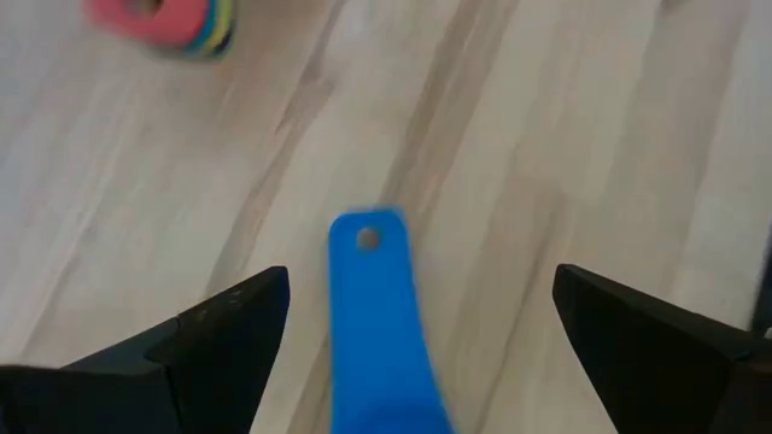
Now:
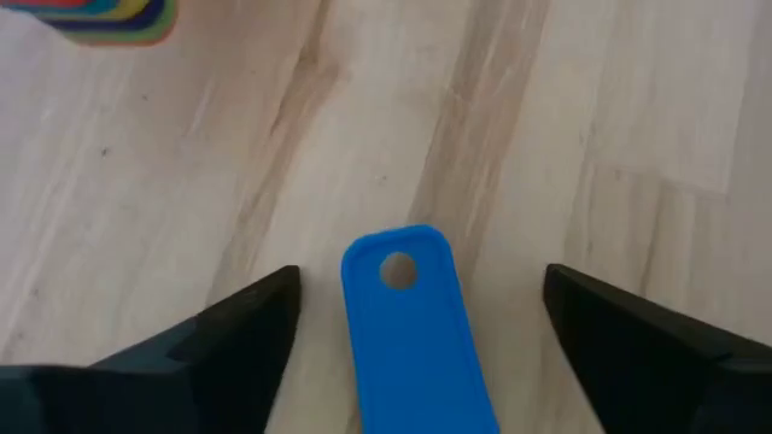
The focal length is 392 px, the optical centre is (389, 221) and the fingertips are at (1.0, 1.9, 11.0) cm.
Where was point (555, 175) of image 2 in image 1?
[485, 180]
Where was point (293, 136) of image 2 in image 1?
[294, 137]
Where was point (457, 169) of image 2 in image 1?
[416, 171]
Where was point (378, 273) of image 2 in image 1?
[355, 240]
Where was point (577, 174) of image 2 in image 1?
[500, 180]
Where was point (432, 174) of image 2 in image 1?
[397, 173]
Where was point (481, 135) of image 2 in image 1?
[436, 147]
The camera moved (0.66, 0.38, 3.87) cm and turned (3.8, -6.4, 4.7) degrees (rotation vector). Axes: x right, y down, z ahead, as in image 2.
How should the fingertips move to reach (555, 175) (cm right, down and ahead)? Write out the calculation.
In image 1: (485, 180)
Lens distortion: small
Corrected for the turn = (485, 180) rotated by (-3.8, 6.4, -4.7) degrees = (529, 195)
Shift in x = 529 - 555 = -26 px
Pixels from centre = 529 - 389 = 140 px
Depth = (focal length * move right - pixels from centre * move ahead) / shift = (392 * 0.66 - 140 * 3.87) / (-26) = (258.72 - 541.8) / (-26) = -283.08 / (-26) = 10.9 cm
Right of the camera = (x - centre x) * depth / focal length = (555 - 389) * 10.9 / 392 = 4.6 cm
Down from the camera = (y - centre y) * depth / focal length = (175 - 221) * 10.9 / 392 = -1.3 cm
From the fingertips = (right, down, depth) - fingertips = (4.6, -1.3, 10.9) - (1.0, 1.9, 11.0) = (3.6, -3.2, -0.1) cm
Between the fingers? no
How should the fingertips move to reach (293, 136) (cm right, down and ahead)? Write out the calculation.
In image 1: (294, 137)
Lens distortion: small
Corrected for the turn = (294, 137) rotated by (-3.8, 6.4, -4.7) degrees = (335, 171)
Shift in x = 335 - 293 = 42 px
Pixels from centre = 335 - 389 = -54 px
Depth = (focal length * move right - pixels from centre * move ahead) / shift = (392 * 0.66 - (-54) * 3.87) / 42 = (258.72 - (-208.98)) / 42 = 467.7 / 42 = 11.1 cm
Right of the camera = (x - centre x) * depth / focal length = (293 - 389) * 11.1 / 392 = -2.7 cm
Down from the camera = (y - centre y) * depth / focal length = (136 - 221) * 11.1 / 392 = -2.4 cm
From the fingertips = (right, down, depth) - fingertips = (-2.7, -2.4, 11.1) - (1.0, 1.9, 11.0) = (-3.7, -4.3, 0.1) cm
Between the fingers? no
